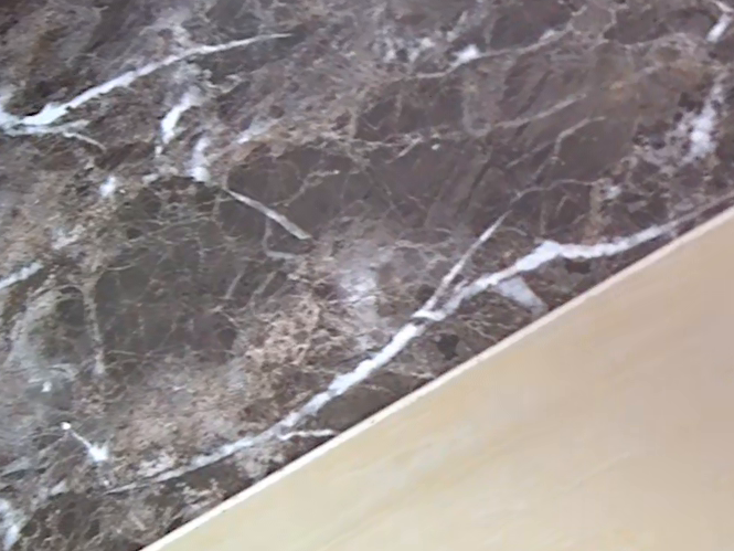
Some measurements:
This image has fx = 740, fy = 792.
Point 214,261 has a depth from the camera of 311 mm.
The photo places point 266,60 at a depth of 335 mm.
The scene depth at point 83,387 is 317 mm.
Relative to the camera, point 676,311 sits at a depth of 222 mm.
The range from the camera to point 679,81 is 254 mm.
Out of point 730,537 and point 369,464, the one further from the camera is point 369,464.
